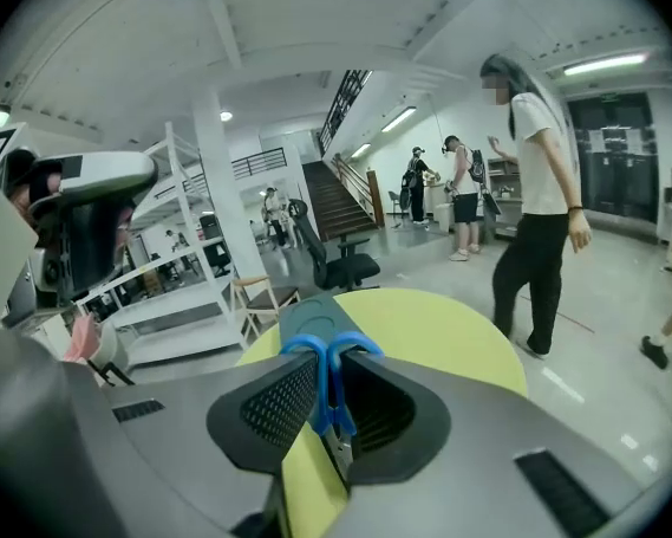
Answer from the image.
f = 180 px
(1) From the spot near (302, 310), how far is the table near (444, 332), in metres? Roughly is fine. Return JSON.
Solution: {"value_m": 0.3}
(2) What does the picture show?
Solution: A gripper's view of a yellow round surface with a blue-handled tool in an indoor space, with people, chairs and stairs beyond.
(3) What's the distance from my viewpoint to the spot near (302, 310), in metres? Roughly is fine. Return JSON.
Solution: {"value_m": 0.4}
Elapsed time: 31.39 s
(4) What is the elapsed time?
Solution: 31.39 s
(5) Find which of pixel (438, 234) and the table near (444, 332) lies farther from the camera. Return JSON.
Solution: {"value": "pixel (438, 234)"}
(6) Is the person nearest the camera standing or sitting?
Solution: standing
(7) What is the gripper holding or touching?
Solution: The gripper's jaws are around the blue handles of what looks like a pair of scissors.
